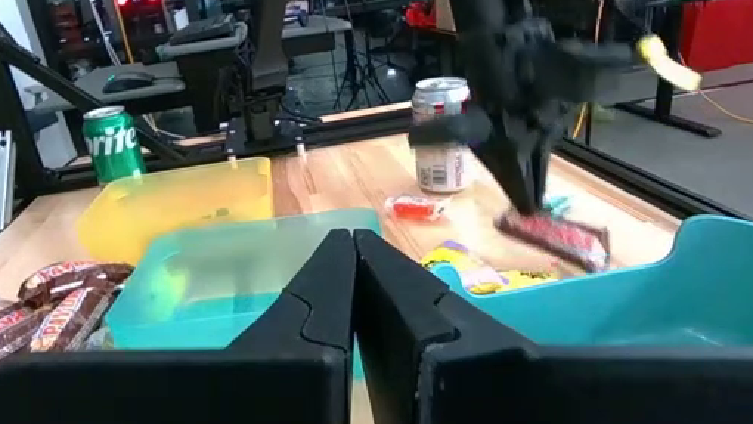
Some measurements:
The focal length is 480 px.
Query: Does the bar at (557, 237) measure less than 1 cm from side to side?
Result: No
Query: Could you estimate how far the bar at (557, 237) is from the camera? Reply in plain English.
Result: Relative to the camera, the bar at (557, 237) sits at a depth of 38.1 cm.
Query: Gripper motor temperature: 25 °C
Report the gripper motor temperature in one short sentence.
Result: The gripper motor temperature is 25 °C.
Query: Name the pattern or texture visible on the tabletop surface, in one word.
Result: Woodgrain
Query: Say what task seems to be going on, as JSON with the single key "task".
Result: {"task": "picking up and sorting wrapped snacks"}
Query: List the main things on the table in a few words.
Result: Drink cans, plastic containers, wrapped snacks
